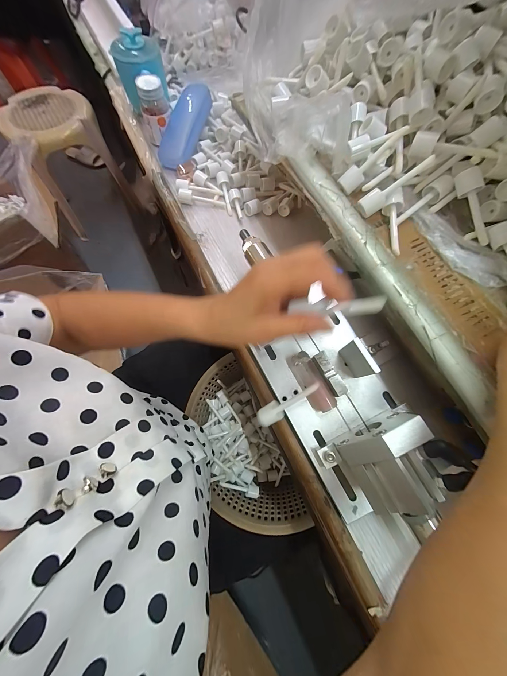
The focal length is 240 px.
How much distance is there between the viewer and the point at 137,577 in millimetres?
141

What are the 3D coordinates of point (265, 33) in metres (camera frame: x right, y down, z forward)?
(0.014, -0.364, 0.290)

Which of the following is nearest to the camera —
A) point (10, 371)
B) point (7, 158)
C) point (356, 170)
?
point (10, 371)

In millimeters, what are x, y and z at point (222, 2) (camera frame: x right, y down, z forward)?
(-58, -628, 454)

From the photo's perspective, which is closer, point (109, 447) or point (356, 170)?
point (109, 447)

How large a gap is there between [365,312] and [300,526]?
1.261ft

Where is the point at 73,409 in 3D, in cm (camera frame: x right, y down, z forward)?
(-13.5, 5.3, 18.2)

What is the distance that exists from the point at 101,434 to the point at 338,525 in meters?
0.250

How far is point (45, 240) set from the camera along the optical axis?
31.99 inches

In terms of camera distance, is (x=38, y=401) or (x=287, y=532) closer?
(x=38, y=401)

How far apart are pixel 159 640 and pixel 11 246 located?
3.363ft

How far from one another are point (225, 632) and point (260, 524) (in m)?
0.399

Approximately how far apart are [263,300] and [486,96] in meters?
0.294

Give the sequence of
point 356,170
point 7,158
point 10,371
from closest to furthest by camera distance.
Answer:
point 10,371
point 356,170
point 7,158

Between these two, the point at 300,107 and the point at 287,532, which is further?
the point at 287,532

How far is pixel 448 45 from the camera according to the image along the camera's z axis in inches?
9.69

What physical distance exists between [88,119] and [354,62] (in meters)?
1.226

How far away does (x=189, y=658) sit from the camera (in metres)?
0.134

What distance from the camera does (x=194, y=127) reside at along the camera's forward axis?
1.361 ft

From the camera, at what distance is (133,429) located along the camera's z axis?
19.3 centimetres

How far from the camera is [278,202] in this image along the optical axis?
39.7cm

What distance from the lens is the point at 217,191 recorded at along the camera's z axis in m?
0.408

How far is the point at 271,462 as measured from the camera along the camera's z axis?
1.679 ft
